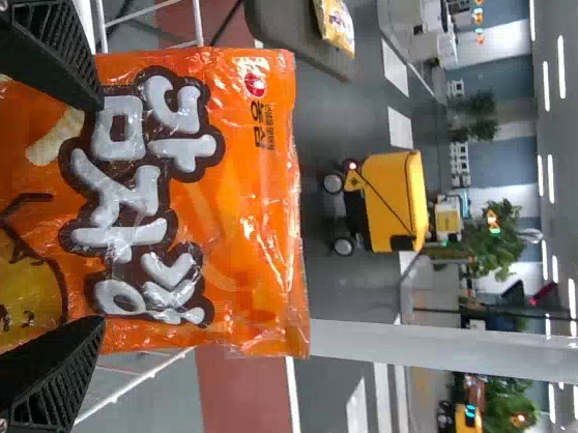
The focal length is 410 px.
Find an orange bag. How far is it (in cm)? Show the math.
Location: (147, 211)
Edge pixels: (109, 55), (119, 350)
Apparent span = √((119 - 109)² + (350 - 55)²) = 295 px
True span ≈ 13.2 cm
Depth = focal length · true span / apparent span = 410 · 13.2 / 295 = 18.3 cm
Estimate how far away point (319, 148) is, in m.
3.286
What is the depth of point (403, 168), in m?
2.882
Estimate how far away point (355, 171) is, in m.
3.064
